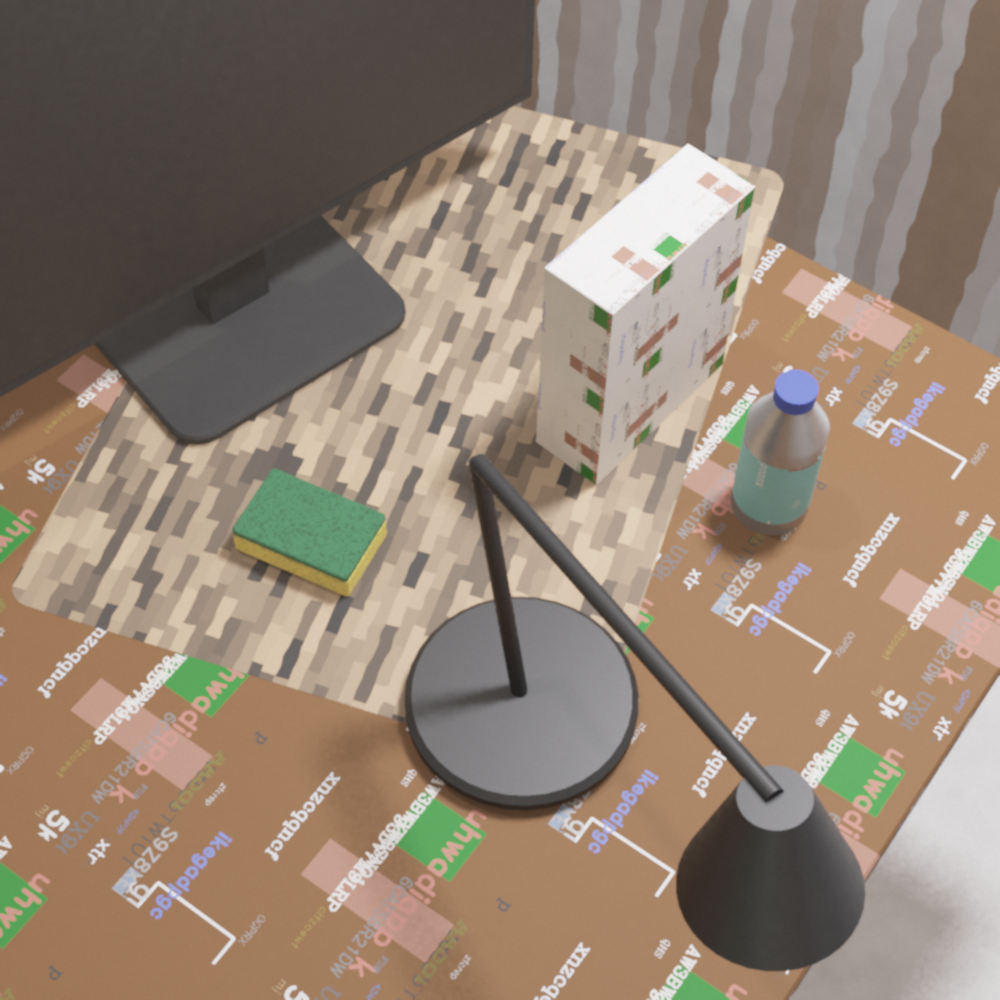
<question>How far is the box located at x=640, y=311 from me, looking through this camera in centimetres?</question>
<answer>About 130 centimeters.</answer>
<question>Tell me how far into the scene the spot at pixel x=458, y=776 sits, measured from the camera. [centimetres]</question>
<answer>About 128 centimeters.</answer>
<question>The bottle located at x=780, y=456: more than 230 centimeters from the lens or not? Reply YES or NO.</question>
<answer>NO.</answer>
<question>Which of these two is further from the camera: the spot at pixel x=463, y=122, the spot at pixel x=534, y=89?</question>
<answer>The spot at pixel x=534, y=89.</answer>
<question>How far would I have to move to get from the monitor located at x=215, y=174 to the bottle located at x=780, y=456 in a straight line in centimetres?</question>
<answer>About 46 centimeters.</answer>
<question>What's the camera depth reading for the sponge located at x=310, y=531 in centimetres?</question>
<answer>About 138 centimeters.</answer>
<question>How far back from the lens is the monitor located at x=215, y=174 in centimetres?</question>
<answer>About 137 centimeters.</answer>
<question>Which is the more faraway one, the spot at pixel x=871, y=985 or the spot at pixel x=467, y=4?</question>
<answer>The spot at pixel x=871, y=985.</answer>
